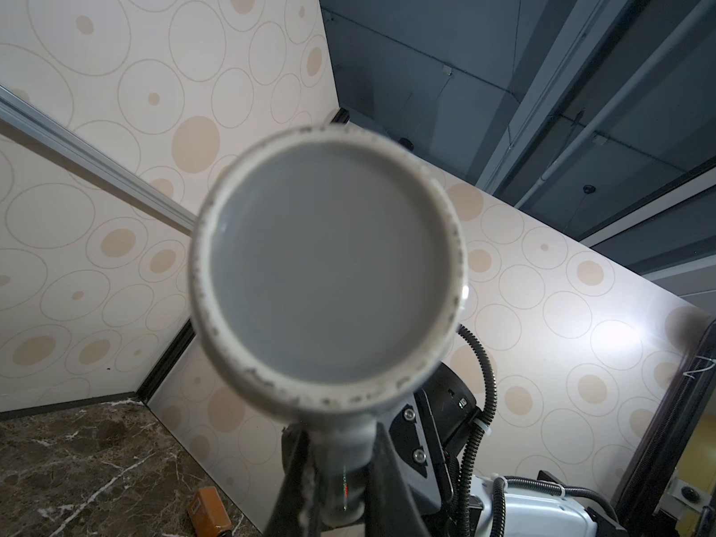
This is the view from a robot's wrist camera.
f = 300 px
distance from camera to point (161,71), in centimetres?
roughly 44.2 cm
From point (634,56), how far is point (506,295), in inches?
roughly 95.5 in
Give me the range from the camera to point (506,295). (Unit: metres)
roughly 0.760 m
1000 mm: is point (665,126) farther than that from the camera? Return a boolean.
true
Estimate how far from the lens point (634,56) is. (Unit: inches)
roughly 83.3 in
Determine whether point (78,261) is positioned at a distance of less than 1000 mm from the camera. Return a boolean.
true
